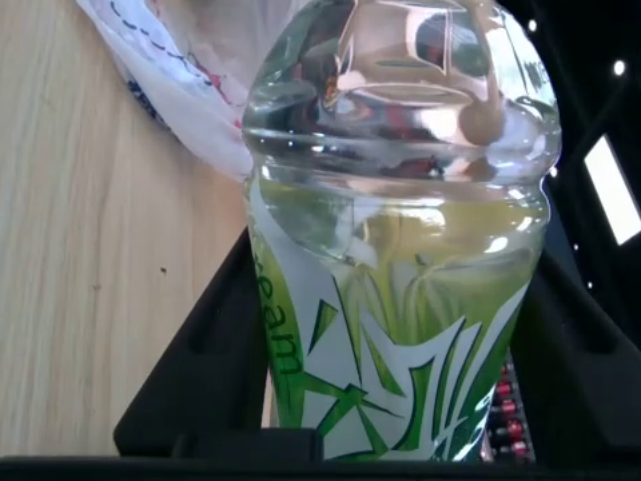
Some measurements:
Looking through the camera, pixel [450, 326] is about 0.082 m away.
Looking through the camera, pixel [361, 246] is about 0.079 m away.
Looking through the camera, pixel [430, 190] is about 0.078 m away.
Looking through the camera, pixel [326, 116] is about 0.080 m away.
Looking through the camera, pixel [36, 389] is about 0.166 m away.
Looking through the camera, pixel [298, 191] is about 0.082 m away.
